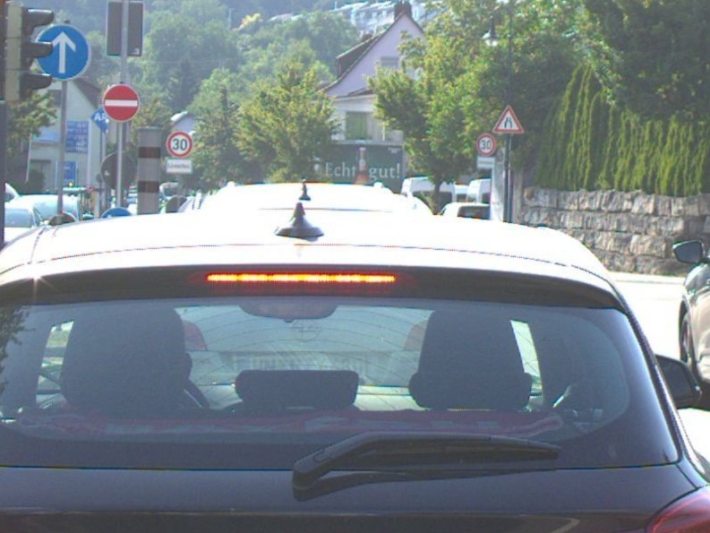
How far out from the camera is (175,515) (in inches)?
196

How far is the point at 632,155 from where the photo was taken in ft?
247

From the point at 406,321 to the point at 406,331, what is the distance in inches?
1.7

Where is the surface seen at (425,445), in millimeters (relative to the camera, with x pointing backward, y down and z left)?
(-5438, 314, -125)

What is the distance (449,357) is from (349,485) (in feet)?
3.34

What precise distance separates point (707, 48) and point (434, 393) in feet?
182

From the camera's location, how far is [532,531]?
193 inches

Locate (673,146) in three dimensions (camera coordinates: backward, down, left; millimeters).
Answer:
(-70597, -2748, -7333)

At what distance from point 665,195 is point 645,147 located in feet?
13.9

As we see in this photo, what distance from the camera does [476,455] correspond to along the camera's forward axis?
5279 millimetres

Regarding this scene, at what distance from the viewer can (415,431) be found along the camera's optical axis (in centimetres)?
505

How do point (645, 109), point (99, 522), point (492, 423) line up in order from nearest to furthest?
point (99, 522) < point (492, 423) < point (645, 109)

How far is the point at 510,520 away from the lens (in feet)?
16.2

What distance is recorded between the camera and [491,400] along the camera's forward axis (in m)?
5.51

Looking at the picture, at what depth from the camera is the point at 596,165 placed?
79425mm

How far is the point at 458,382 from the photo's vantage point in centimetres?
625

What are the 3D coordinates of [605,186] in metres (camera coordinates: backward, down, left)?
(-78.03, -2.02, -6.37)

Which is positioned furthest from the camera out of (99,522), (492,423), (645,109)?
(645,109)

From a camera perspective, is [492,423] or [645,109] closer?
[492,423]

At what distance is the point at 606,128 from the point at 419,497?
74.0 metres

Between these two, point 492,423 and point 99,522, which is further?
point 492,423

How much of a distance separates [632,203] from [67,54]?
4206 centimetres
